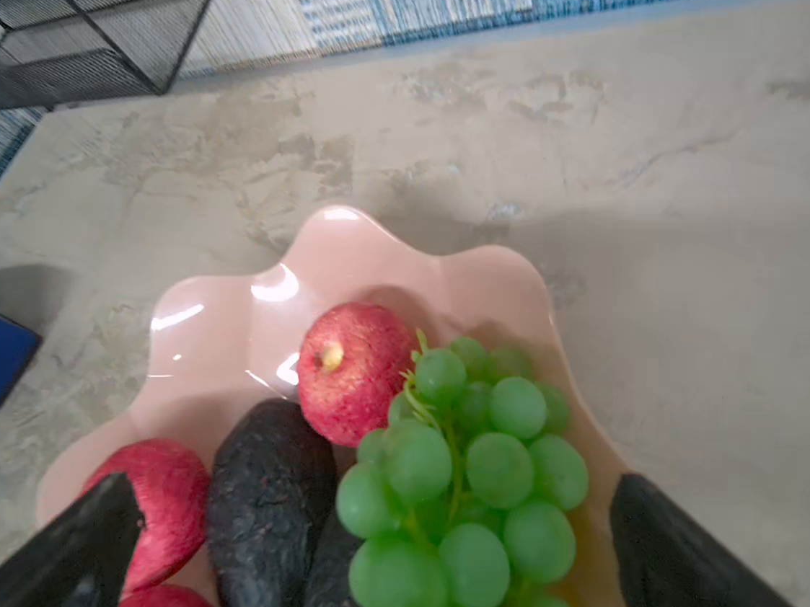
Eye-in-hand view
How far should you strafe to line up with the dark avocado @ column 273, row 484?
a) right 38 mm
b) left 38 mm
Answer: b
In the left-right direction, how far is the fruit bowl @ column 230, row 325 from the fingers?
a) right 75 mm
b) left 75 mm
Answer: b
Give me the depth of the fruit bowl.
a) 263 mm
b) 471 mm
Answer: a
How far is it from the fingertips to the red apple @ column 360, row 343?
a) 214 mm
b) 107 mm
c) 428 mm
Answer: b
